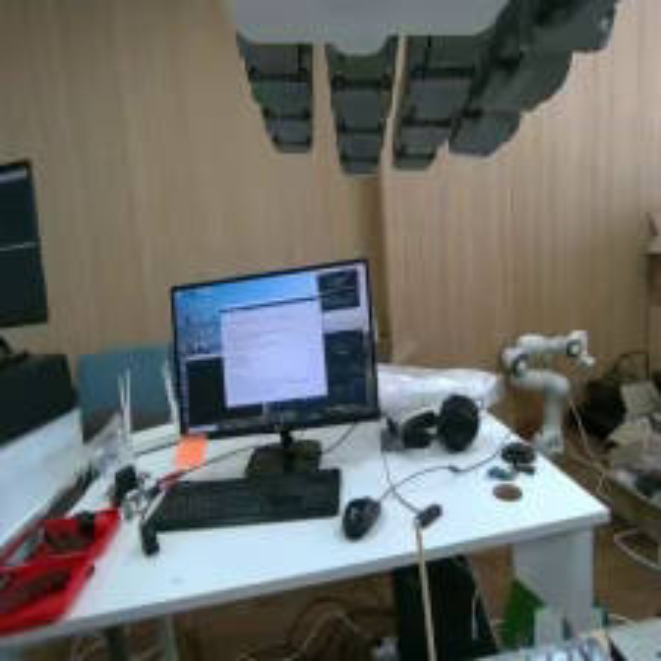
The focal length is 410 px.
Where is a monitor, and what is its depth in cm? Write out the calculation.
Position in the image: (275, 352)
Edges: (179, 377), (373, 361)
Apparent size = √((373 − 179)² + (377 − 361)²) = 195 px
True size ≈ 52.5 cm
Distance = focal length × true size ÷ apparent size = 410 × 52.5 ÷ 195 = 110.4 cm
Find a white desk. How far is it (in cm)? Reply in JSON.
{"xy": [464, 514], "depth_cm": 81.3}
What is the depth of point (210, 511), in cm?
90.9
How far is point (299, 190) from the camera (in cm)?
270.0
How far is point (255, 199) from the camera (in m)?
2.697
